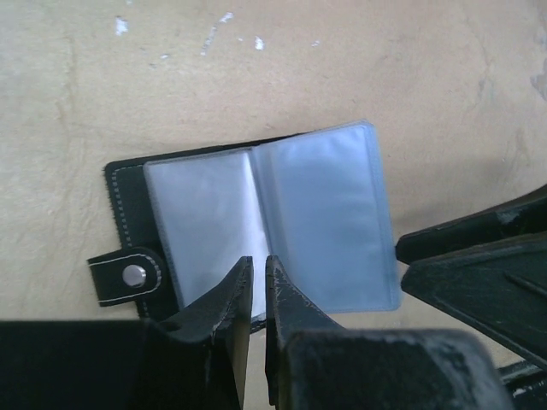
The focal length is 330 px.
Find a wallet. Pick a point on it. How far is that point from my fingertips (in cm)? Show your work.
Where the fingertips would meet: at (259, 263), depth ≈ 14.8 cm
Wallet: at (301, 198), depth ≈ 16.3 cm
Ahead = object depth - fingertip depth = 16.3 - 14.8 = 1.5 cm
Right of the fingertips ≈ 2.0 cm
Down from the fingertips ≈ -2.9 cm
Distance = sqrt(ahead^2 + right^2 + down^2) = sqrt(1.5^2 + 2.0^2 + (-2.9)^2) = 3.8 cm
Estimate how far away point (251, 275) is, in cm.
13.4
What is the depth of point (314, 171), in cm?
16.0
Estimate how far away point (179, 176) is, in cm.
15.7
